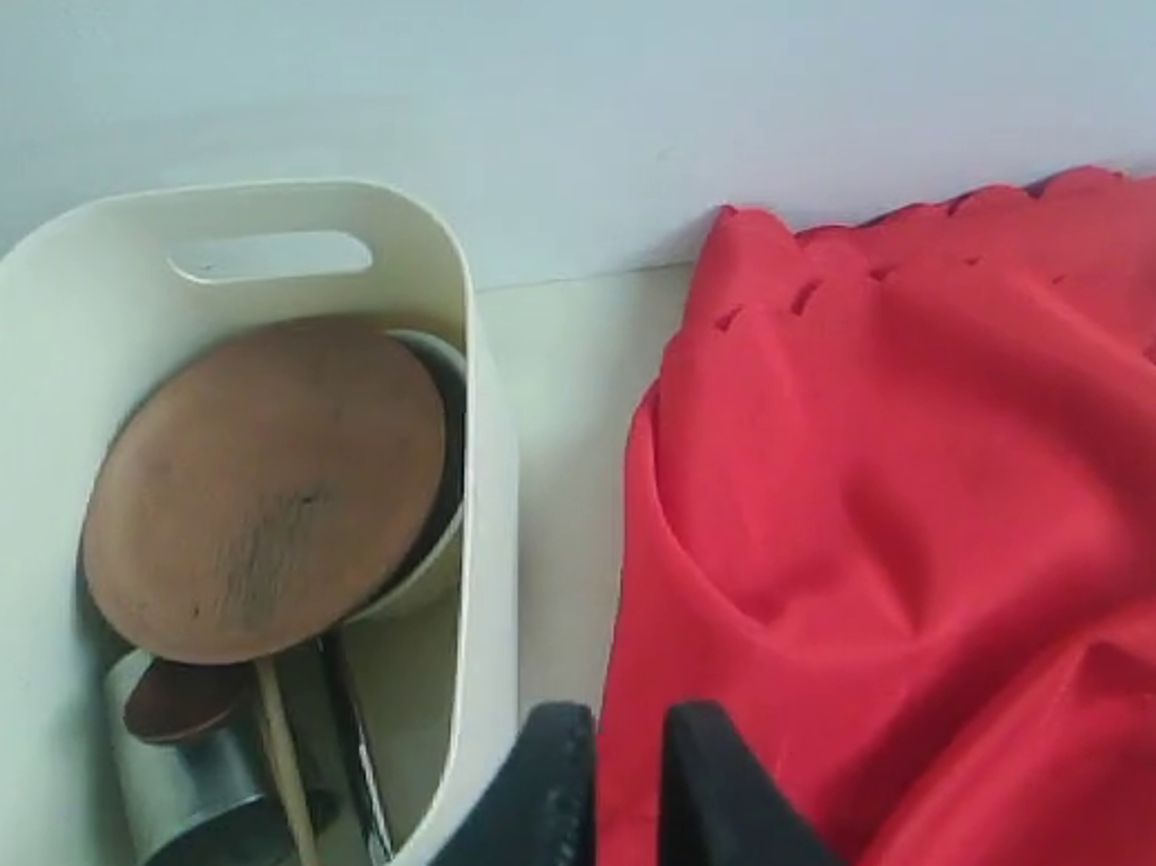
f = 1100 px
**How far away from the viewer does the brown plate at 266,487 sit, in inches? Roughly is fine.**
17 in.

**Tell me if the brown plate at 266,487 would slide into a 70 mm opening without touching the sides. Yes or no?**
No.

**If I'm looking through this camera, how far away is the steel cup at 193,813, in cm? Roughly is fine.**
37 cm.

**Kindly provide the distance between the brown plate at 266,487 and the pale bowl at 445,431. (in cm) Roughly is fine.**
7 cm.

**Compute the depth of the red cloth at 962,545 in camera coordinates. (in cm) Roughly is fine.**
42 cm.

